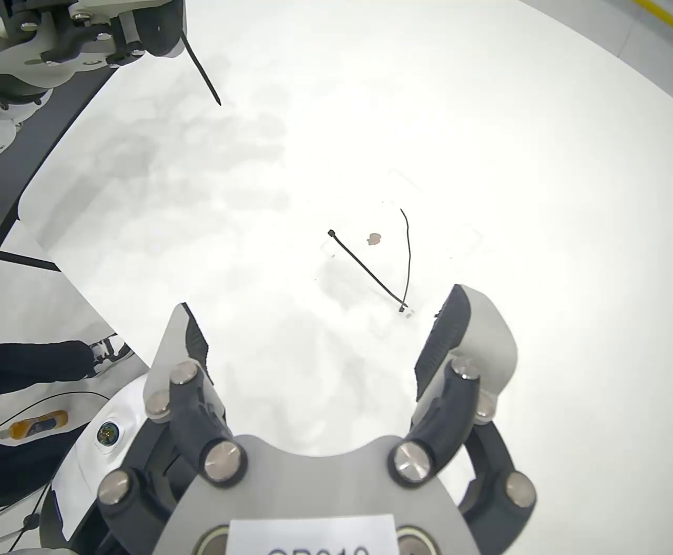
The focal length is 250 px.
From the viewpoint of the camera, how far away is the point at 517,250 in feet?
0.77

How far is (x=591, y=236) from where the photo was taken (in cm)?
22.9

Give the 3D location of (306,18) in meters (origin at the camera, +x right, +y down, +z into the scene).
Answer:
(-0.026, -0.317, 0.305)

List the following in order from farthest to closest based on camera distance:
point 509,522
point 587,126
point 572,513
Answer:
point 587,126, point 572,513, point 509,522

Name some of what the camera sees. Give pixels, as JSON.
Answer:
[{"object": "black zip tie", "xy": [202, 73]}, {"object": "clear flat sheet", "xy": [447, 237]}]

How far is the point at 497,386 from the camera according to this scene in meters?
0.08

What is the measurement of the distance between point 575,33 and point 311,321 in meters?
0.45

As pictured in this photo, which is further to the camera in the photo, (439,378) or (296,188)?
(296,188)

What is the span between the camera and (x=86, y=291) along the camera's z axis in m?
0.27

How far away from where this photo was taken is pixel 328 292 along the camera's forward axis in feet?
0.82

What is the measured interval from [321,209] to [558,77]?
303 mm

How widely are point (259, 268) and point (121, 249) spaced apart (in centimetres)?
15.6

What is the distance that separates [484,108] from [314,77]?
19.3cm

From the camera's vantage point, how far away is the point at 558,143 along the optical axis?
0.806 feet

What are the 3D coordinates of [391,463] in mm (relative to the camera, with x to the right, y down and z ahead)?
(15, 44, 57)

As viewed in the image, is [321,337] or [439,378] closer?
[439,378]

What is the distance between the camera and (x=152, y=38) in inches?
4.95

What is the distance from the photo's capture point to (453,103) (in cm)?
26.6
